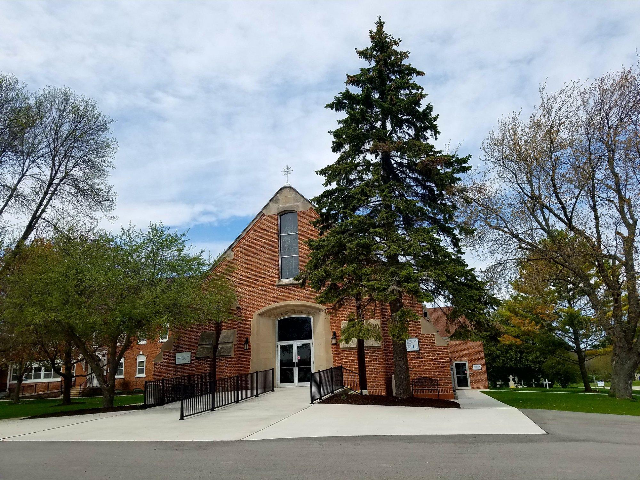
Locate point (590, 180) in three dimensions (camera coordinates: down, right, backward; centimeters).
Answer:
(-211, 955, -1602)

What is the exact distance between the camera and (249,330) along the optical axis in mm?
18953

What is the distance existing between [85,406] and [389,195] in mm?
15471

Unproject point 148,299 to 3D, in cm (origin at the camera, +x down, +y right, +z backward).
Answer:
(178, -517, -1367)

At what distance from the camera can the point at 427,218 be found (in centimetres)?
1426

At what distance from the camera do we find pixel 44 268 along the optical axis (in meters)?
14.4

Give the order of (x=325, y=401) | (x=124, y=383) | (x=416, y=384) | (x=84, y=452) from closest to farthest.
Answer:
(x=84, y=452)
(x=325, y=401)
(x=416, y=384)
(x=124, y=383)

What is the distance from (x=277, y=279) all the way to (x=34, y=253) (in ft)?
30.4

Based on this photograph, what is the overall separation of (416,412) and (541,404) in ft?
19.2

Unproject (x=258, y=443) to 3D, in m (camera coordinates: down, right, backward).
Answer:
(3.71, -1.12, -8.27)

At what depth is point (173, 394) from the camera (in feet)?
53.9

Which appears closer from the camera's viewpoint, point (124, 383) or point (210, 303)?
point (210, 303)

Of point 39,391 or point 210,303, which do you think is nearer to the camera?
point 210,303

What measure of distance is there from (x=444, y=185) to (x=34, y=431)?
12.8 meters

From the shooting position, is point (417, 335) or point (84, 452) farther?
point (417, 335)

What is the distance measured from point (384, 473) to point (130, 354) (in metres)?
30.3

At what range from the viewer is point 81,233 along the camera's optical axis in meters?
17.2

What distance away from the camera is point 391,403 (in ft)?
43.5

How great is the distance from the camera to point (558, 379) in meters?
39.8

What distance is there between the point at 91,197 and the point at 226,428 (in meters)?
11.4

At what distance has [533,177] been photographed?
16375mm

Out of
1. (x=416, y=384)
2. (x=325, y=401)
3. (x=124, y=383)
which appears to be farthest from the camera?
(x=124, y=383)

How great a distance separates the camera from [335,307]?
14.6 m
